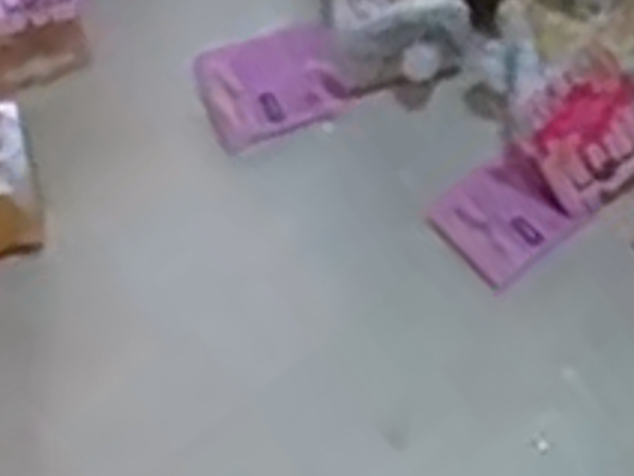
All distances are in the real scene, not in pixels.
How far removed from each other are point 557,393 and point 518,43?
0.458 feet

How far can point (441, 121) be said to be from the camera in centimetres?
69.9

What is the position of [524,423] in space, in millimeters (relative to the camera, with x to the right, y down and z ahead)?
(80, 71, 649)

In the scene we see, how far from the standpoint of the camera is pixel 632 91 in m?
0.66

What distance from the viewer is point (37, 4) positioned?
0.68m

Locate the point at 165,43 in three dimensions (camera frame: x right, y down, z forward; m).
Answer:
(-0.065, -0.084, 0.716)

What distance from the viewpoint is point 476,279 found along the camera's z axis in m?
0.67

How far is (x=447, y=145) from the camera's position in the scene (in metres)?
0.69

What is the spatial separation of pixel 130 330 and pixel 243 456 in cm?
6.7

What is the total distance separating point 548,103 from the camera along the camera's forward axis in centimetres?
65.0

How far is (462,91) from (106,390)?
0.20 meters

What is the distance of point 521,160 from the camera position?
2.234ft

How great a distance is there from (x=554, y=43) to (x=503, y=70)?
0.91 inches

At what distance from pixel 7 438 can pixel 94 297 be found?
0.06 m

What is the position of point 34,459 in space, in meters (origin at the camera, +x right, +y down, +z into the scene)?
(-0.107, 0.084, 0.636)

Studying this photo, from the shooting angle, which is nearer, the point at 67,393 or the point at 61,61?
the point at 67,393

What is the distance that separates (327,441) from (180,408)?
0.06 metres

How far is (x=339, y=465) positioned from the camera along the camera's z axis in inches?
25.18

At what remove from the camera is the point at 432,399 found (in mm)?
652
